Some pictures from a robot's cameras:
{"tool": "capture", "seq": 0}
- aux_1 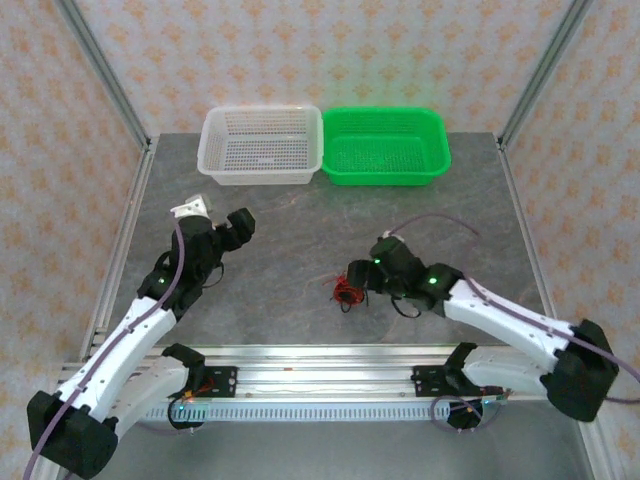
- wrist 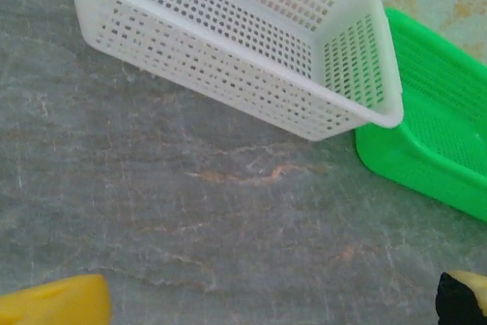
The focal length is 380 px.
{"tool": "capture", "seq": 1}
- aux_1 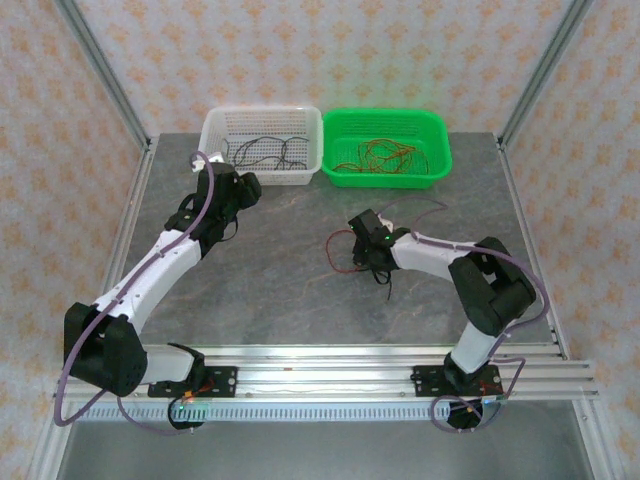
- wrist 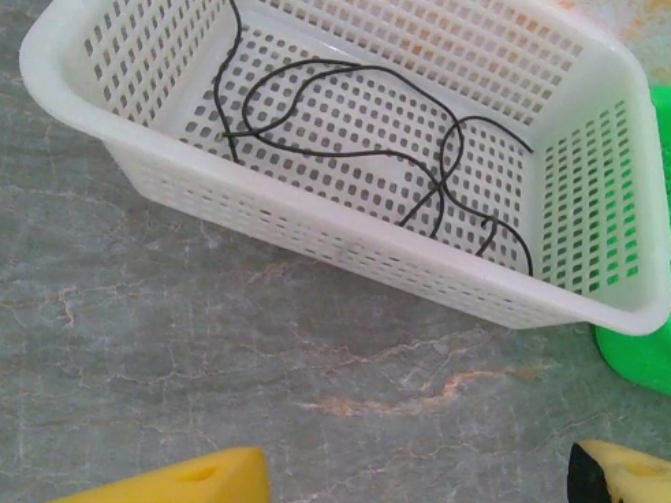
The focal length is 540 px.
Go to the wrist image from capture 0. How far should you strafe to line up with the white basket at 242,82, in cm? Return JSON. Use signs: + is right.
{"right_cm": -2.8}
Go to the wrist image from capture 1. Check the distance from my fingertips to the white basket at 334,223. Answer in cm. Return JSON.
{"result_cm": 16.6}
